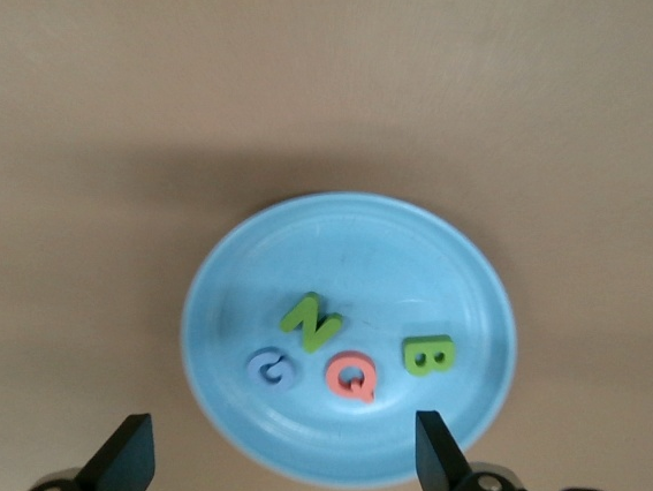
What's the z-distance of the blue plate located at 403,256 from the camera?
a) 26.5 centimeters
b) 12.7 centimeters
a
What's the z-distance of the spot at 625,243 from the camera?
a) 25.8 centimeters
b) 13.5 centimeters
a
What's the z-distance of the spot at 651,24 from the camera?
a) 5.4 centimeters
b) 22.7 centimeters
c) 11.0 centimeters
b
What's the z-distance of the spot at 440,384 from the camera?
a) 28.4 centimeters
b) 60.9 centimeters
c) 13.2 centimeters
a
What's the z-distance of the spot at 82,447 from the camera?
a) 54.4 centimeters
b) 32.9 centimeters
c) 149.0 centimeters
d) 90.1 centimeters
b
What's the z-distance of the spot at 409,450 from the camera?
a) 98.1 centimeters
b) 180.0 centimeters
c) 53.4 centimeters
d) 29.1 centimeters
d
